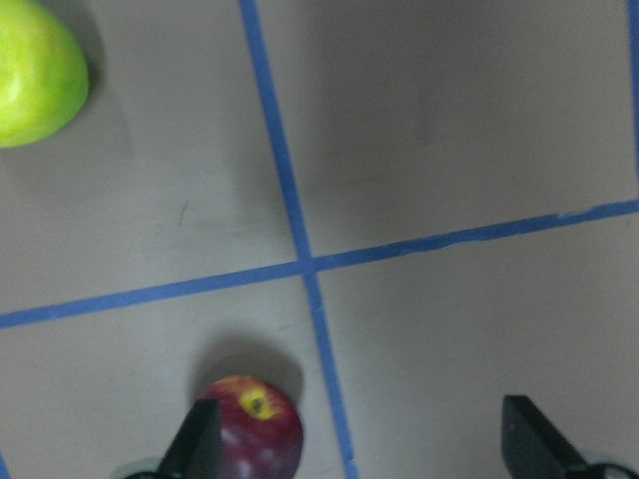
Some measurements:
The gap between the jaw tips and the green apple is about 21 centimetres.
